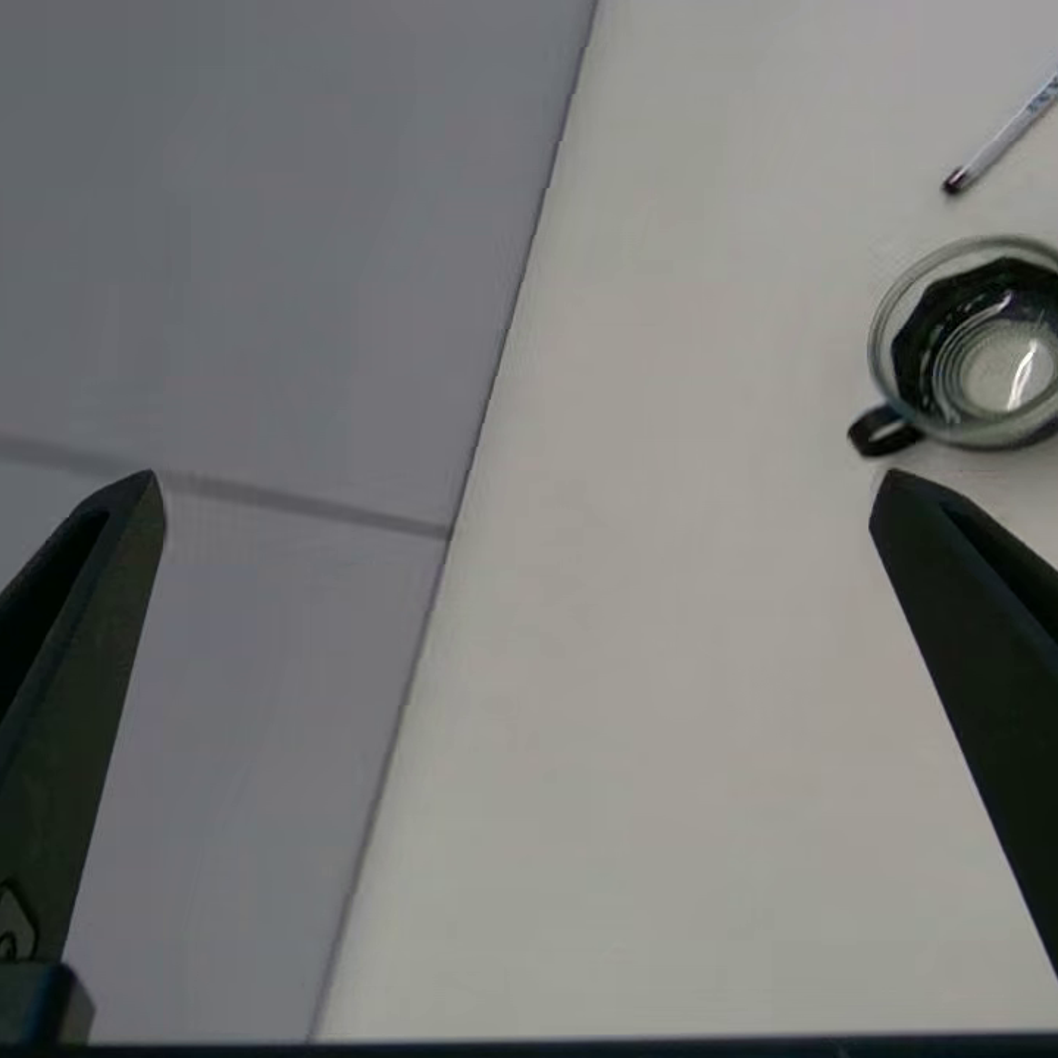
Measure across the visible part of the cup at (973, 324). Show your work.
True size ~ 7.9 cm
Edge pixels: (969, 240), (981, 448)
Apparent size = sqrt((981 - 969)**2 + (448 - 240)**2) = 208 px
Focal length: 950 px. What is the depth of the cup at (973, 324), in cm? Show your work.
Distance from the camera = focal length * true size / apparent size = 950 * 7.9 / 208 = 36.1 cm
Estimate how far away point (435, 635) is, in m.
0.597
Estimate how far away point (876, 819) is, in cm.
39.6
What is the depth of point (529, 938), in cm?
51.3
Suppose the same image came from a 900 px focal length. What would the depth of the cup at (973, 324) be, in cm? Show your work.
Distance from the camera = focal length * true size / apparent size = 900 * 7.9 / 208 = 34.2 cm
